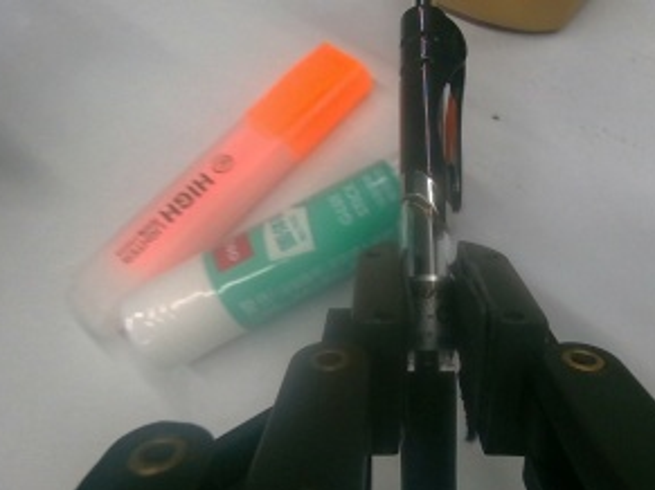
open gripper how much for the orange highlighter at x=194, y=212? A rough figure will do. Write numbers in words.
Twenty-four millimetres
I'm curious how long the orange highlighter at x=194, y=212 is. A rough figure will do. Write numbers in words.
One hundred twenty-five millimetres
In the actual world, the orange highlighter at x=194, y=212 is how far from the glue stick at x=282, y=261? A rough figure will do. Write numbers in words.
Forty-one millimetres
